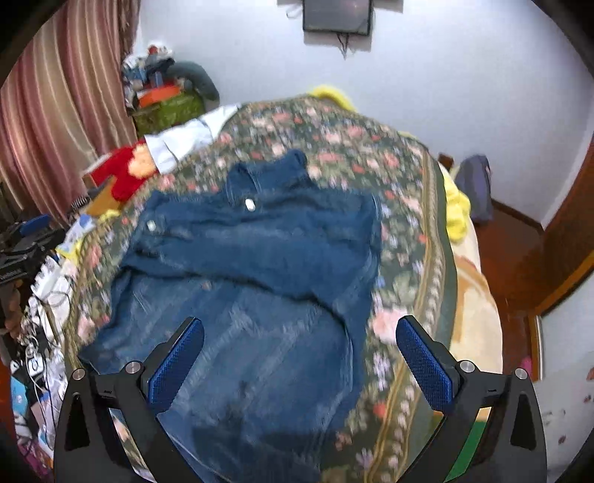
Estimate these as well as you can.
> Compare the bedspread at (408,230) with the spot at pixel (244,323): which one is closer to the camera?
The spot at pixel (244,323).
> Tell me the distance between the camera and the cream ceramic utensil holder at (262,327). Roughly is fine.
No cream ceramic utensil holder in view.
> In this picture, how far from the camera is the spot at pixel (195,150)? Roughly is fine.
66 centimeters.
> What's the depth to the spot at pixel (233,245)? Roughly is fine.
36 centimeters.
